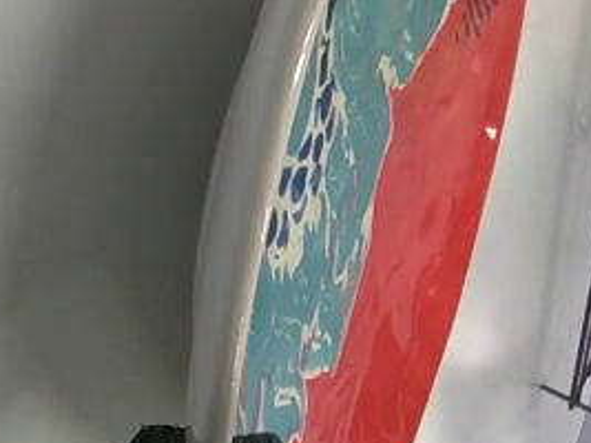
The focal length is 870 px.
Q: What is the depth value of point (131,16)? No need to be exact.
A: 0.15 meters
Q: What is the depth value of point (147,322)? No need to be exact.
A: 0.18 meters
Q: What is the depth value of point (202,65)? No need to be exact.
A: 0.17 meters
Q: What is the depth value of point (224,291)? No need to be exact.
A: 0.12 meters
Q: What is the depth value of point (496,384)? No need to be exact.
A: 0.46 meters
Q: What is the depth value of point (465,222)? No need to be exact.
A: 0.28 meters
